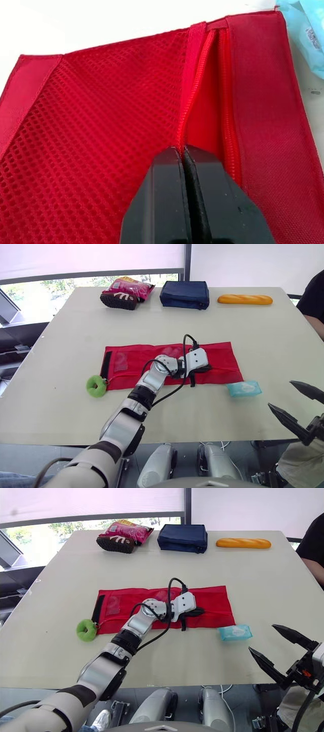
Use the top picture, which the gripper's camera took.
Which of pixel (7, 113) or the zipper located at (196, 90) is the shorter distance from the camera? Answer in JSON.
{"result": "zipper located at (196, 90)"}

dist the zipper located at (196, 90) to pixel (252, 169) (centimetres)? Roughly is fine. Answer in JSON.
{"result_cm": 4}

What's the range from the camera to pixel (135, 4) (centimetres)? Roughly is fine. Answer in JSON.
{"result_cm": 23}

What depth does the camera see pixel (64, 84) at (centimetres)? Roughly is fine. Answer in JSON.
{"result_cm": 16}

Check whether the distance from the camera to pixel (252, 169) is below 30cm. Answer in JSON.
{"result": true}

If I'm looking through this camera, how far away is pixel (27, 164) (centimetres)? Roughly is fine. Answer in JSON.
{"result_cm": 13}

